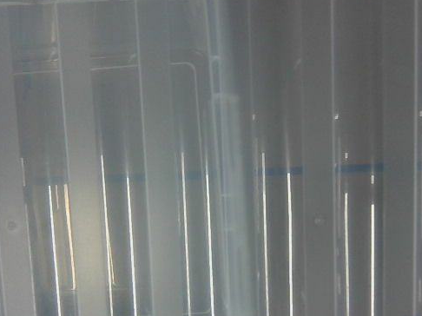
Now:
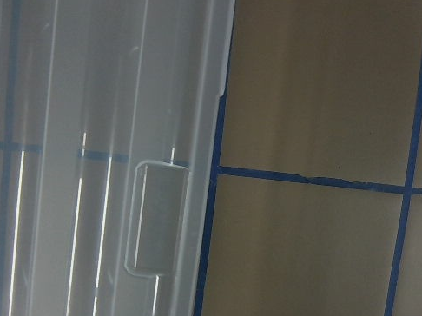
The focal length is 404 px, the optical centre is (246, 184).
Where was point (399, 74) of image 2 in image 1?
out of view
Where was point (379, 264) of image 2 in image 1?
out of view
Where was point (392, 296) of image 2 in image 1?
out of view
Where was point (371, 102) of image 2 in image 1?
out of view
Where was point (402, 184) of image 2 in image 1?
out of view
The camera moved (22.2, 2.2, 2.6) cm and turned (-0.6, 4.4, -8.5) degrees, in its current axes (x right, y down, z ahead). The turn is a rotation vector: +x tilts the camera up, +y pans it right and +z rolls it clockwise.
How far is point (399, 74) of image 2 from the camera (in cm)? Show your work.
Same point in image 1: out of view, so can't triangulate
Depth by eye ≈ 47.2 cm
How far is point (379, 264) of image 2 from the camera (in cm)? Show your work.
Same point in image 1: out of view, so can't triangulate
Depth by eye ≈ 49.8 cm
